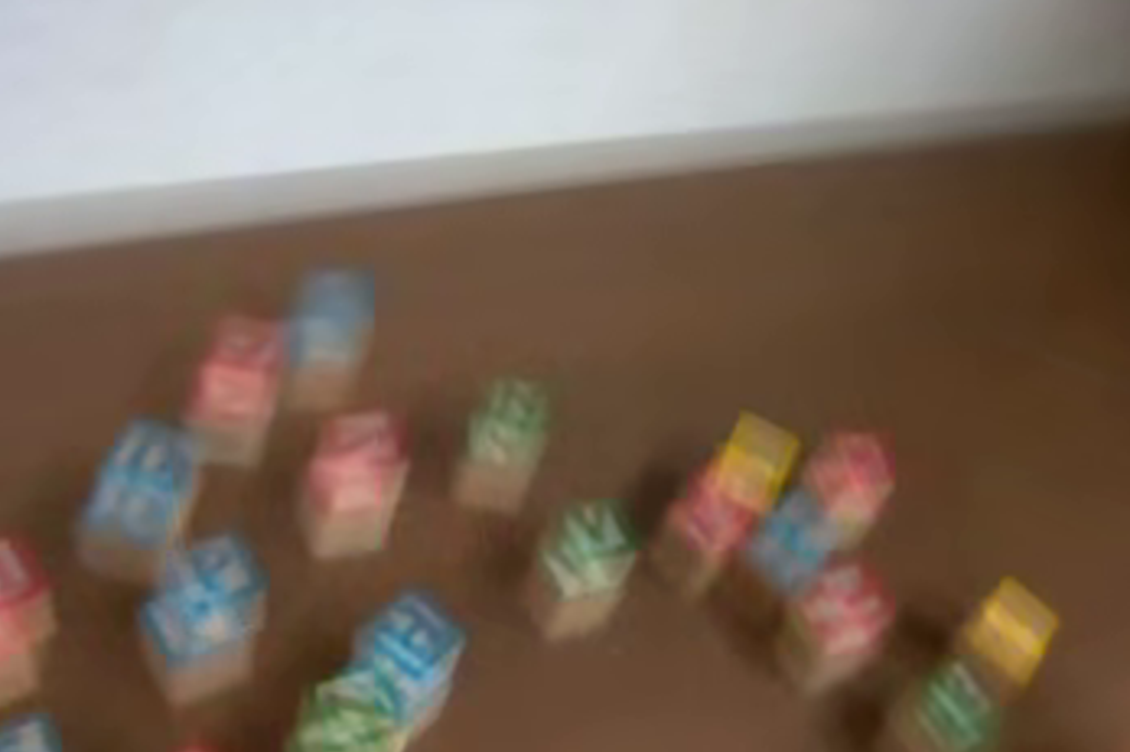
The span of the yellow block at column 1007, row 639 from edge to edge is 3.6 cm.
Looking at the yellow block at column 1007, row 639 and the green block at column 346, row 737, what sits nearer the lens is the green block.
